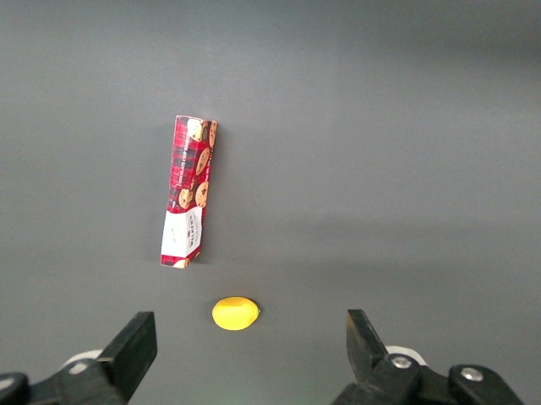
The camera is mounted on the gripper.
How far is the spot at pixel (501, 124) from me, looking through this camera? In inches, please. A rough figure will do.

22in

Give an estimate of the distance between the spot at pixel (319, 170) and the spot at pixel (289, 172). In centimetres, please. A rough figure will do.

5cm

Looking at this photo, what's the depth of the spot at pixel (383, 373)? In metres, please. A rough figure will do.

0.09m

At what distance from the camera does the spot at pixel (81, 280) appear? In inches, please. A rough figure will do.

23in

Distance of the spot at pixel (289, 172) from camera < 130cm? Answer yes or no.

yes

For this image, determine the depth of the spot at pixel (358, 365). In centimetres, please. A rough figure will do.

12cm

